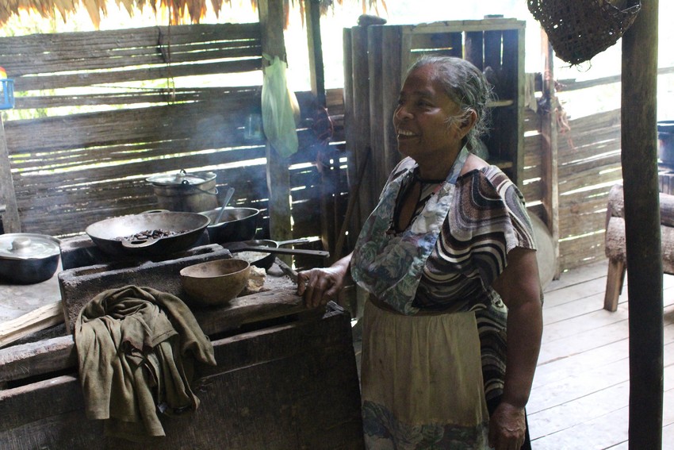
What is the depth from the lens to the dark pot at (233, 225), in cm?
302.5
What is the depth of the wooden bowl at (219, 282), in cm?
211.5
